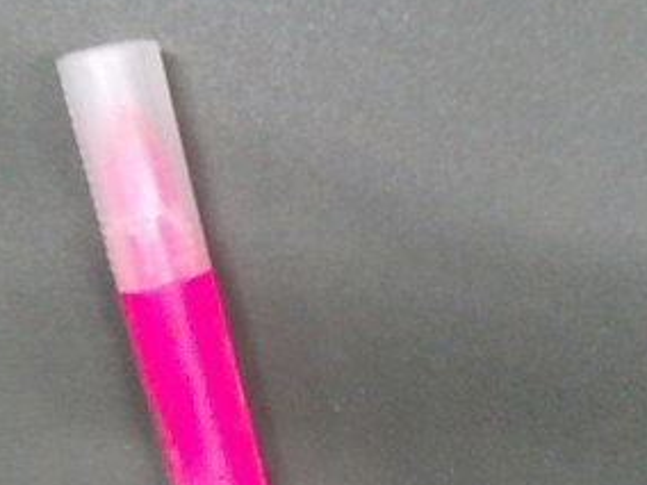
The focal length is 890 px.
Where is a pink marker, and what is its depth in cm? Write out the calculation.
Pixel: (117, 94)
Edge pixels: (157, 435), (248, 412)
Size in the image = sqrt((248 - 157)**2 + (435 - 412)**2) = 94 px
Physical size ~ 1.5 cm
Depth = focal length * physical size / size in the image = 890 * 1.5 / 94 = 14.2 cm
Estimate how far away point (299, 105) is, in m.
0.138
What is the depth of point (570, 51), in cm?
13.4
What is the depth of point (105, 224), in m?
0.136
